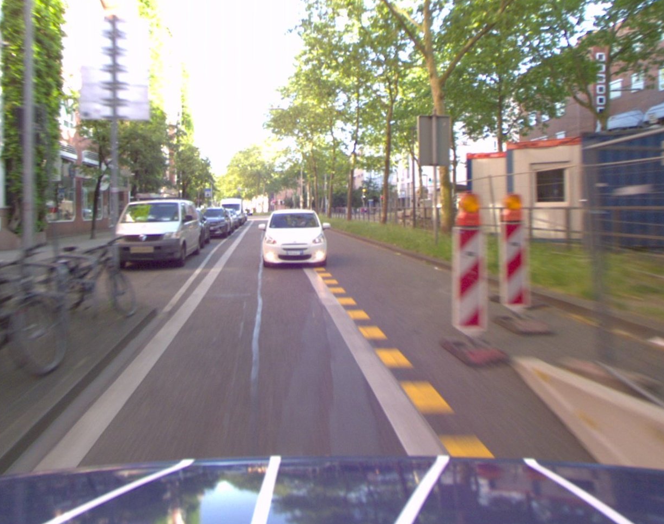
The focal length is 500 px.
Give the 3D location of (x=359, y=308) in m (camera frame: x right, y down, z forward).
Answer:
(0.41, 0.77, 8.76)

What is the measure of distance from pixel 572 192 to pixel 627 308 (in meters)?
6.46

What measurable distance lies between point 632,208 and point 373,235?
12797mm

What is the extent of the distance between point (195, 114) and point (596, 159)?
173ft

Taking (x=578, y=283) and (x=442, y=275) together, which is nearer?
(x=578, y=283)

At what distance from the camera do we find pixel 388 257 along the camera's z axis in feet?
55.6

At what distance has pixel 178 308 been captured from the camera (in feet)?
27.3

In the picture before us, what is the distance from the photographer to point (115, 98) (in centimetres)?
660

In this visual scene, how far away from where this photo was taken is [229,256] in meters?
16.7

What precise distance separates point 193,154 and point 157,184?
18616 mm

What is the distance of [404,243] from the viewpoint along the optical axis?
692 inches

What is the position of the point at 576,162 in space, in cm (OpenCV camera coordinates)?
(623, -261, 1346)

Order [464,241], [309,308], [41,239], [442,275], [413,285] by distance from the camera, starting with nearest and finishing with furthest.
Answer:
[309,308] < [413,285] < [442,275] < [464,241] < [41,239]

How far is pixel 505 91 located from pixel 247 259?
21873 mm

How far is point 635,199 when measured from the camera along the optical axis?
10.8 meters

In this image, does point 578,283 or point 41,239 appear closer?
point 578,283

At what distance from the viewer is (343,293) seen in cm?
1023

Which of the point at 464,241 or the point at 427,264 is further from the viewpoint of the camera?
the point at 464,241

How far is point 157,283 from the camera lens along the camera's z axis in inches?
434

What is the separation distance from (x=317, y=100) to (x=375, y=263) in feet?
79.1

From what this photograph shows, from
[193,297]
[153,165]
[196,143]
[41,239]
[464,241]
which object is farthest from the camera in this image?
[196,143]

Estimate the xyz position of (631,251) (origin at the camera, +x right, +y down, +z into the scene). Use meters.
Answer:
(5.18, -0.24, 9.45)

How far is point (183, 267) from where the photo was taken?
13.1 metres
